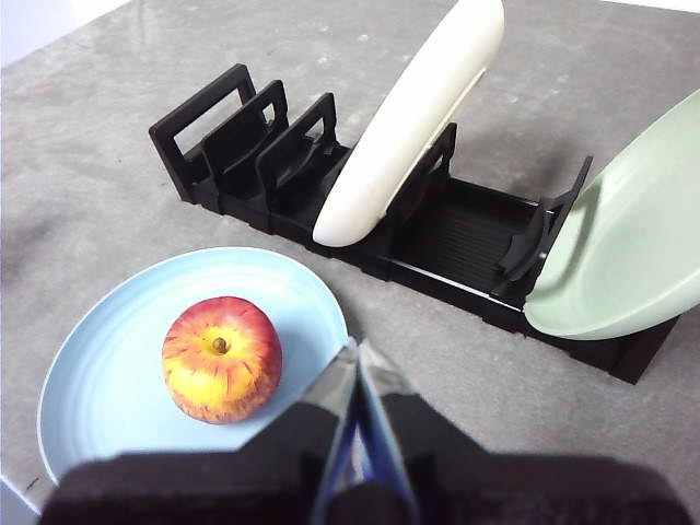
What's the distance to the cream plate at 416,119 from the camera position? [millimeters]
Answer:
About 250 millimeters
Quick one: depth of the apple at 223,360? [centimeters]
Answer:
About 27.5 centimeters
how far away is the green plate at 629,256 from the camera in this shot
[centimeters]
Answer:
About 30.9 centimeters
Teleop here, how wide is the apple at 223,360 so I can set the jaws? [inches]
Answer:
About 2.6 inches
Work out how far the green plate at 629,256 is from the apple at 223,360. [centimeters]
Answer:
About 25.3 centimeters
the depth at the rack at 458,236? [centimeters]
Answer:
About 40.0 centimeters
